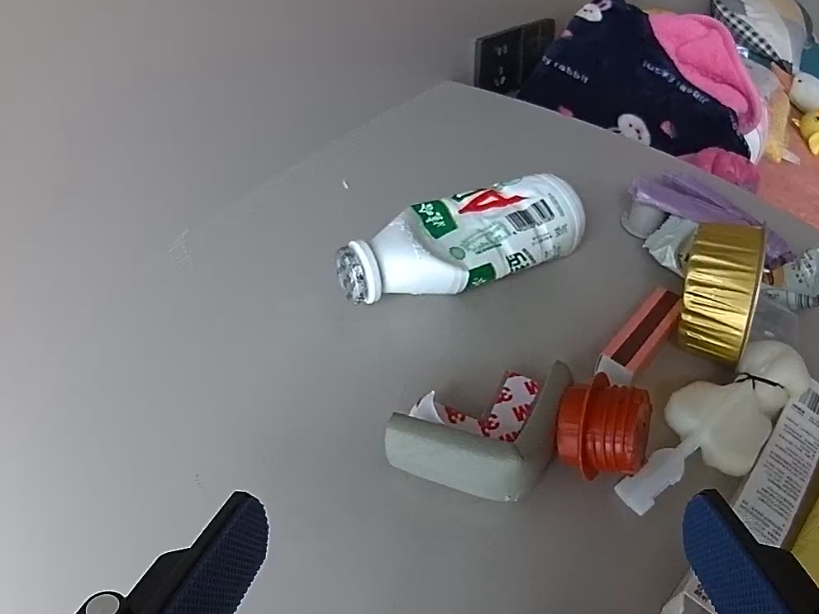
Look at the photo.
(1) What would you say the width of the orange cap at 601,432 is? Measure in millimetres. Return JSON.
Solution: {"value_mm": 37}
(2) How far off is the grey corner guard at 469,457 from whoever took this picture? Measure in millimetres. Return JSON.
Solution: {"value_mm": 183}
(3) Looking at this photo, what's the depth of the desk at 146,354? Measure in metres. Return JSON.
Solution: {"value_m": 0.237}
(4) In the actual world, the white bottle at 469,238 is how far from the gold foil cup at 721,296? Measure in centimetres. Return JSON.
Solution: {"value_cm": 12.9}
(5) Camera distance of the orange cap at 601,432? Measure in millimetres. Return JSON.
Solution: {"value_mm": 184}
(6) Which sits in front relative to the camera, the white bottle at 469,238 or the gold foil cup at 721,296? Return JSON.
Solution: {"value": "gold foil cup"}
